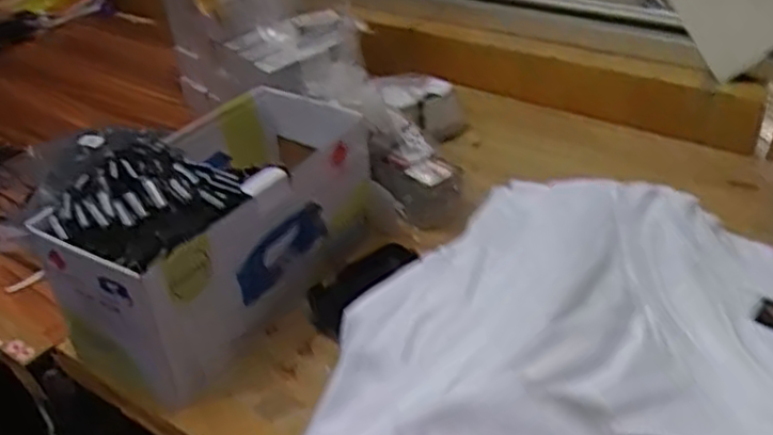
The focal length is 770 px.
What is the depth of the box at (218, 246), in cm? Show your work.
Edges: (83, 360), (348, 108)
Actual size ≈ 32.3 cm
Size in pixels = √((348 - 83)² + (360 - 108)²) = 366 px
Distance = focal length · actual size / size in pixels = 770 · 32.3 / 366 = 68.0 cm
